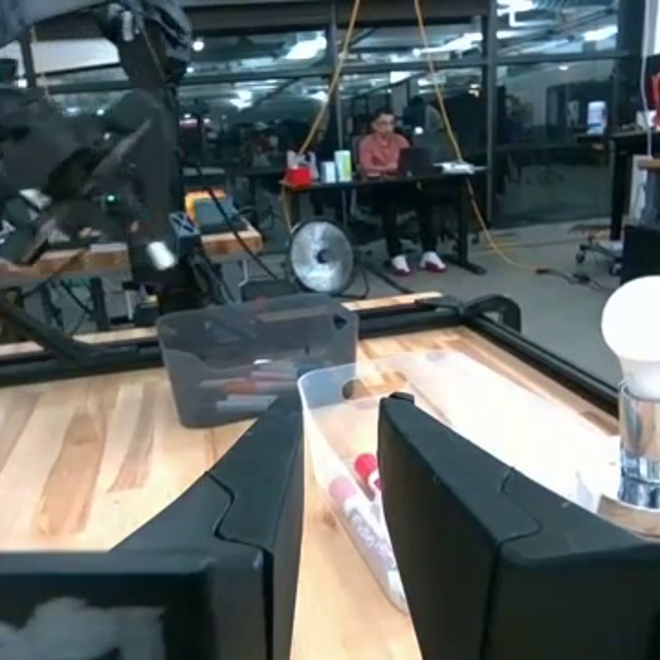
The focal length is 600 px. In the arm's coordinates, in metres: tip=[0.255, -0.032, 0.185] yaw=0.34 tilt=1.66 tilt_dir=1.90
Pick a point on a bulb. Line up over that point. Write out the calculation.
Bulb: at (653, 312)
Spot straight below the gripper: below the image
Offset right in the image ~ 0.201 m
Offset up in the image ~ 0.247 m
Image right, in the arm's axes = (cos(yaw), sin(yaw)) = (cos(0.34), sin(0.34)) = (0.943, 0.333)
Image up, in the arm's axes = (-sin(yaw), cos(yaw)) = (-0.333, 0.943)
Move = offset right * image right + offset up * image up = 0.201 * (0.943, 0.333) + 0.247 * (-0.333, 0.943) = (0.107, 0.300) m
Goal = tip + move = (0.255, -0.032) + (0.107, 0.300) = (0.362, 0.268) m
Distance to move = sqrt(0.107**2 + 0.300**2) = 0.319 m
Lined up before the move (within 0.02 m)? 0.319 >= 0.02, so no
